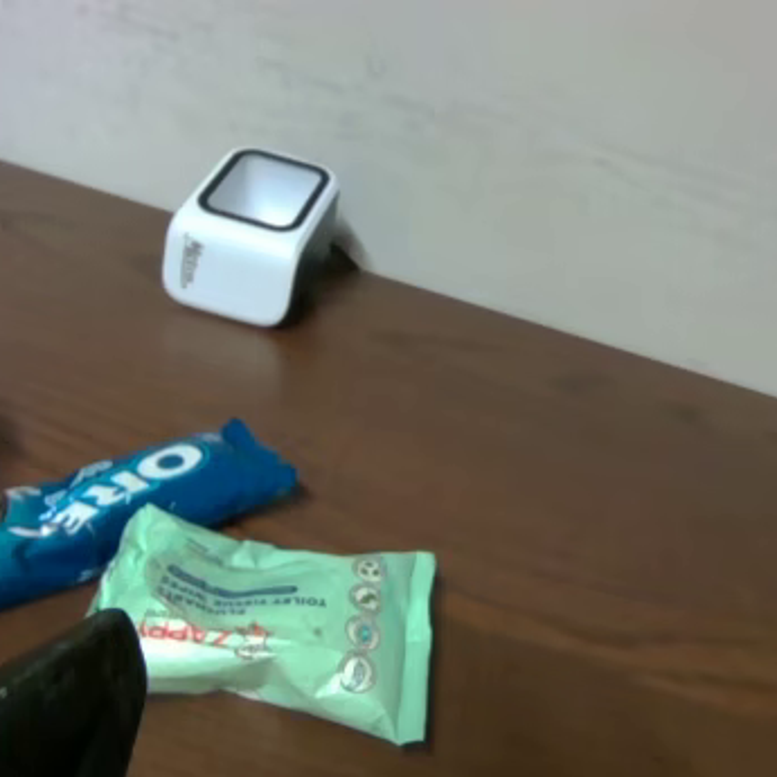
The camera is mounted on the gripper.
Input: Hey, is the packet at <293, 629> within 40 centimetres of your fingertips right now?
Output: yes
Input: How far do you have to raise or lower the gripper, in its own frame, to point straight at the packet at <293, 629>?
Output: 10.9 centimetres down
